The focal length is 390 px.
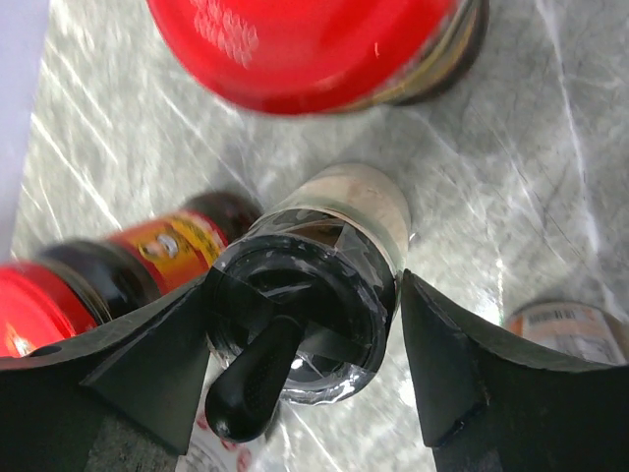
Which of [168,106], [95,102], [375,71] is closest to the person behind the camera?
[375,71]

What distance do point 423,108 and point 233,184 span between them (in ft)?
0.409

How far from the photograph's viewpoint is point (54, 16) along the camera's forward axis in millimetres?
260

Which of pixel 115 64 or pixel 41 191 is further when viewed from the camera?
pixel 41 191

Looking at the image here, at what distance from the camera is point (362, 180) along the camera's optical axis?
0.178 metres

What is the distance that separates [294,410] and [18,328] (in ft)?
0.666

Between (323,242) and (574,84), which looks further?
(574,84)

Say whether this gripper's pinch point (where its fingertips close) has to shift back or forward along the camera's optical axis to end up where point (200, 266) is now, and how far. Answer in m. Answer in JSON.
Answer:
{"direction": "forward", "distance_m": 0.042}

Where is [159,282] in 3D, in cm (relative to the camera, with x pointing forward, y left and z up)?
(16.7, 7.0, -2.1)

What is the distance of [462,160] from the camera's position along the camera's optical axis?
0.191 meters

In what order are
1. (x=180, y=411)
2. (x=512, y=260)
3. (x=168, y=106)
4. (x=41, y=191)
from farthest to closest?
(x=41, y=191)
(x=168, y=106)
(x=512, y=260)
(x=180, y=411)

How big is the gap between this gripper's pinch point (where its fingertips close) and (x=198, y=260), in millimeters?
70

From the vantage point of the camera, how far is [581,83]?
6.43 inches

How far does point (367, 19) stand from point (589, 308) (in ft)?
0.607

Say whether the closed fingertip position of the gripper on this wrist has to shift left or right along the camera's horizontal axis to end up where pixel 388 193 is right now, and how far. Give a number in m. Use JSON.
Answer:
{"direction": "right", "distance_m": 0.037}

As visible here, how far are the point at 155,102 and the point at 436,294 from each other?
22.2 cm

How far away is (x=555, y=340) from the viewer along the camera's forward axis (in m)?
0.163

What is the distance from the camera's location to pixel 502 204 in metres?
0.190

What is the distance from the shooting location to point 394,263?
0.144 metres

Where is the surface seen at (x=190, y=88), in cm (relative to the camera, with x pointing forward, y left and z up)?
(23.7, 8.1, 8.9)

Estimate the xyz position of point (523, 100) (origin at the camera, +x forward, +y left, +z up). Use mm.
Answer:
(173, -91, 60)

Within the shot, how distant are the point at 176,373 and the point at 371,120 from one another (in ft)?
0.498

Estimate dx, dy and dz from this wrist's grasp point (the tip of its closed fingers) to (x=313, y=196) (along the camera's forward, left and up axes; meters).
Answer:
(0.003, -0.002, 0.033)

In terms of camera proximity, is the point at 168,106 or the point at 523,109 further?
the point at 168,106

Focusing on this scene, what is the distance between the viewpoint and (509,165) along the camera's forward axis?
0.184m

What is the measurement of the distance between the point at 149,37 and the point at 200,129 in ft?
0.207

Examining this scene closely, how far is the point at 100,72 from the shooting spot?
26.0cm
